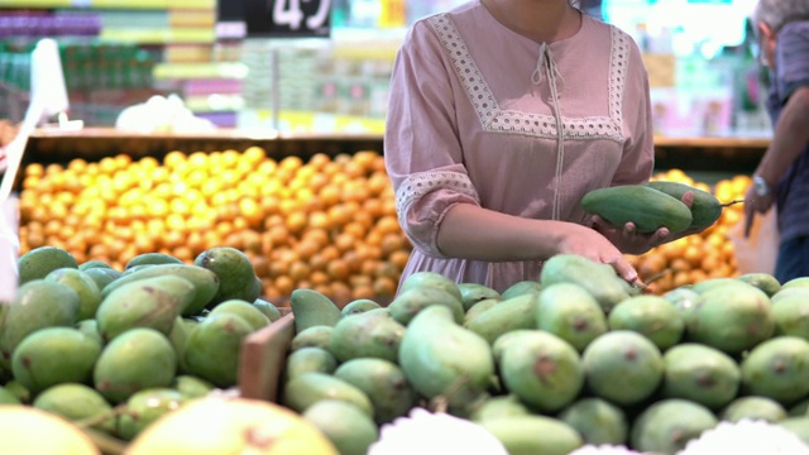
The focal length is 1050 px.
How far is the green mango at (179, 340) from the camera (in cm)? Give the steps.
Edge pixels: (185, 323), (178, 368)
Real size ≈ 5.8 cm
Size in pixels = √((185 − 178)² + (368 − 323)²) = 46 px
Distance from the camera = focal length × real size ÷ size in pixels = 1050 × 5.8 ÷ 46 = 132.4 cm
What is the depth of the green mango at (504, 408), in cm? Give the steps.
Edge pixels: (471, 418), (529, 409)
Real size ≈ 6.7 cm
Size in pixels = √((529 − 471)² + (418 − 409)²) = 59 px
Distance from the camera = focal length × real size ÷ size in pixels = 1050 × 6.7 ÷ 59 = 119.2 cm
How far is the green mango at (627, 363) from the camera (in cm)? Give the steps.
Edge pixels: (582, 364), (663, 364)
Real size ≈ 9.2 cm
Size in pixels = 663 − 582 = 81 px
Distance from the camera = focal length × real size ÷ size in pixels = 1050 × 9.2 ÷ 81 = 119.3 cm
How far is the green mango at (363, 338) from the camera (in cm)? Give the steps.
Edge pixels: (330, 335), (403, 335)
Real size ≈ 9.2 cm
Size in pixels = 403 − 330 = 73 px
Distance from the camera = focal length × real size ÷ size in pixels = 1050 × 9.2 ÷ 73 = 132.3 cm
